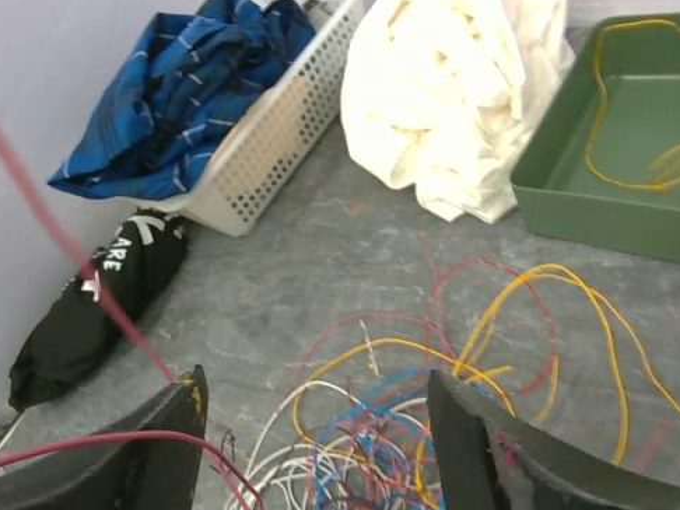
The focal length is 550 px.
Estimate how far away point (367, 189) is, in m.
0.561
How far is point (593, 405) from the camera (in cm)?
35.3
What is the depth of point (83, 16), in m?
0.634
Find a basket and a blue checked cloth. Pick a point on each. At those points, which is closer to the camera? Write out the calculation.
Basket: at (281, 126), depth ≈ 57.3 cm
Blue checked cloth: at (195, 73), depth ≈ 50.6 cm
Compare the depths: 50.6 < 57.3
Answer: blue checked cloth
